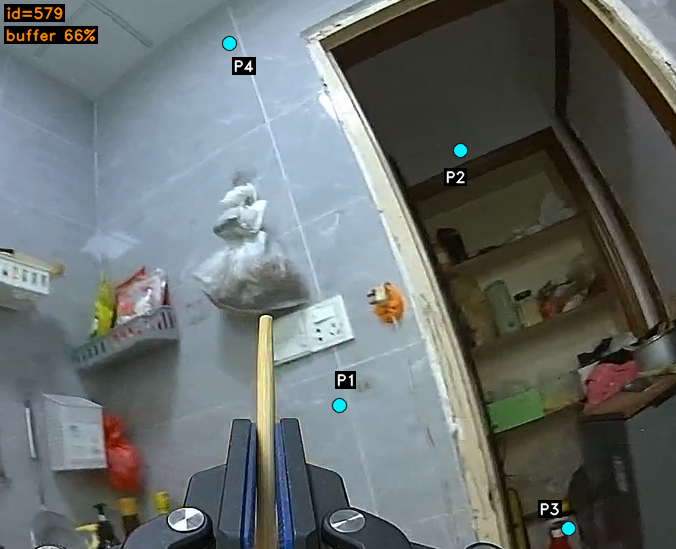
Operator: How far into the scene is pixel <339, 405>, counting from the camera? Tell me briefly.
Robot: 78.1cm from the camera.
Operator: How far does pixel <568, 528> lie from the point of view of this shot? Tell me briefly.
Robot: Pixel <568, 528> sits about 133.9cm away.
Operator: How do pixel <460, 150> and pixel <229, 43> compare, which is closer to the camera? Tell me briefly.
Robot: Closer: pixel <229, 43>
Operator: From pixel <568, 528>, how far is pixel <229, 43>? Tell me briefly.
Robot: roughly 199.7cm
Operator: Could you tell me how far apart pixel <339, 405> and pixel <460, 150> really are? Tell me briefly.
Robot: My estimate is 168.5cm.
